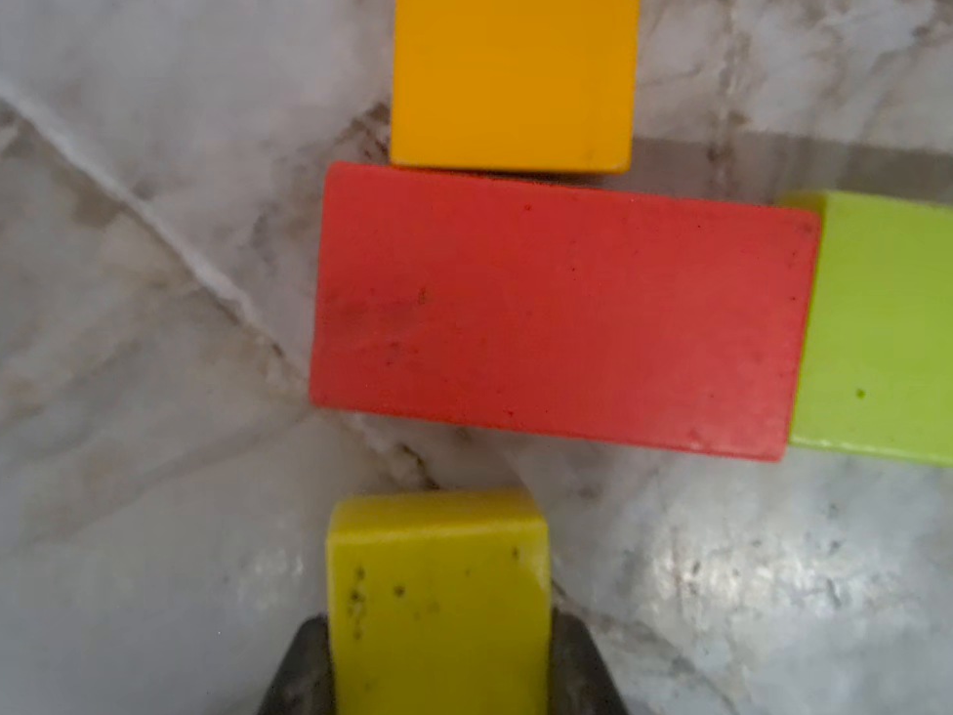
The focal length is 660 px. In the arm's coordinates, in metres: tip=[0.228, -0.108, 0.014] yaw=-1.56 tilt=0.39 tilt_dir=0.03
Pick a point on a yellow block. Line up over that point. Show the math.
Yellow block: pixel (439, 612)
Spot straight below the gripper: (444, 654)
Gap right in the picture ≈ -0.001 m
Gap up in the picture ≈ 0.013 m
Picture right, in the arm's axes = (cos(yaw), sin(yaw)) = (cos(-1.56), sin(-1.56)) = (0.011, -1.000)
Picture up, in the arm's axes = (-sin(yaw), cos(yaw)) = (1.000, 0.011)
Move = gap right × picture right + gap up × picture up = -0.001 × (0.011, -1.000) + 0.013 × (1.000, 0.011) = (0.013, 0.001) m
Goal = tip + move = (0.228, -0.108) + (0.013, 0.001) = (0.241, -0.107) m
Length of the move = √(0.013² + 0.001²) = 0.013 m
Lined up before the move (within 0.02 m)? 0.013 < 0.02, so yes
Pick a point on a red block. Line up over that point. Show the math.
Red block: pixel (524, 308)
Spot straight below the gripper: (444, 654)
Gap right in the picture ≈ 0.011 m
Gap up in the picture ≈ 0.048 m
Picture right, in the arm's axes = (cos(yaw), sin(yaw)) = (cos(-1.56), sin(-1.56)) = (0.011, -1.000)
Picture up, in the arm's axes = (-sin(yaw), cos(yaw)) = (1.000, 0.011)
Move = gap right × picture right + gap up × picture up = 0.011 × (0.011, -1.000) + 0.048 × (1.000, 0.011) = (0.048, -0.010) m
Goal = tip + move = (0.228, -0.108) + (0.048, -0.010) = (0.276, -0.118) m
Length of the move = √(0.048² + (-0.010)²) = 0.049 m
Lined up before the move (within 0.02 m)? 0.049 ≥ 0.02, so no
